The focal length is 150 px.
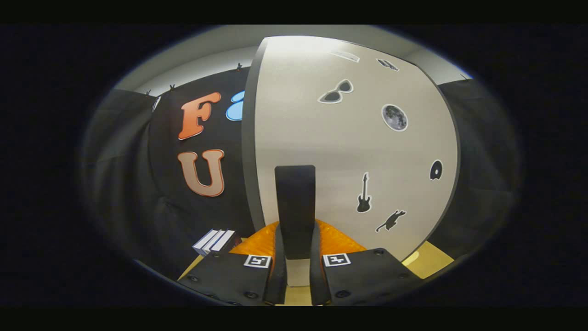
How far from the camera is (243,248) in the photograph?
8.6cm

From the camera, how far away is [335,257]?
0.072 m

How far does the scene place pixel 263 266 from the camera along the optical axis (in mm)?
66

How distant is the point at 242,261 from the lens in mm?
68

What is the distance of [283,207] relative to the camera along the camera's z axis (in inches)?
4.59

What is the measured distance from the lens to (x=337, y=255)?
74 mm

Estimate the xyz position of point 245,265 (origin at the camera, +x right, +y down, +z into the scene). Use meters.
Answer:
(-0.029, 0.060, 0.065)

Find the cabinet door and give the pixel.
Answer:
(349,151)

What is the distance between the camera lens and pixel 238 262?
0.218ft

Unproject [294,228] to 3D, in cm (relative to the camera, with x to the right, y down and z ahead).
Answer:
(-0.3, 5.6, 12.1)

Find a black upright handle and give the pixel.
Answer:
(295, 197)

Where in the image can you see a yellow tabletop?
(434, 259)

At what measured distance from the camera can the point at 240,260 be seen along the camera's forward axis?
0.068m
